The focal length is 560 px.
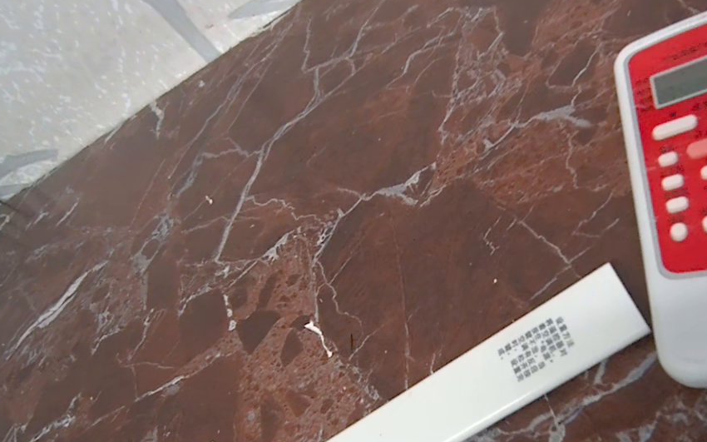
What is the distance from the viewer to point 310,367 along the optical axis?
271mm

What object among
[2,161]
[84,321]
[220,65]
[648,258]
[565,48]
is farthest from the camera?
[2,161]

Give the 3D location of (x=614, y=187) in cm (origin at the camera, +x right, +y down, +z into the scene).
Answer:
(10.4, -1.2, 21.3)

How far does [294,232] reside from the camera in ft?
1.084

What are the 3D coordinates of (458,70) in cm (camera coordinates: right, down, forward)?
(5.9, -7.5, 30.6)

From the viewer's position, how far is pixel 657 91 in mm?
201

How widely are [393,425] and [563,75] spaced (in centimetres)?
16.7

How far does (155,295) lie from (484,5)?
0.887ft

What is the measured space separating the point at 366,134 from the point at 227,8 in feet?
0.873

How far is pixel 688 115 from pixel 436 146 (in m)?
0.126

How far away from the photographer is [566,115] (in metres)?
0.245

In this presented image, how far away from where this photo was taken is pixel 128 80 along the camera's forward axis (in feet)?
1.987

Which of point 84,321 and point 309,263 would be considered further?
point 84,321

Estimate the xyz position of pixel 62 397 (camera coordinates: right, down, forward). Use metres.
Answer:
(-0.196, 0.115, 0.408)

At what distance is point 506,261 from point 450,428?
68 mm

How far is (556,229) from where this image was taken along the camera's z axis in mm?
220

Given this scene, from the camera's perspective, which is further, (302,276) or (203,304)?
(203,304)

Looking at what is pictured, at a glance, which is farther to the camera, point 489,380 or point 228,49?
point 228,49

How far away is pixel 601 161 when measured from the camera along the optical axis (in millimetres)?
222

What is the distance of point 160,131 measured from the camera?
0.520 meters

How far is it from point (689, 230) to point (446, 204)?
0.116 m

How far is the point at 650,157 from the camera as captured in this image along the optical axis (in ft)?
0.624

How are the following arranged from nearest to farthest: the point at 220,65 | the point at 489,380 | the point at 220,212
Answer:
the point at 489,380 < the point at 220,212 < the point at 220,65
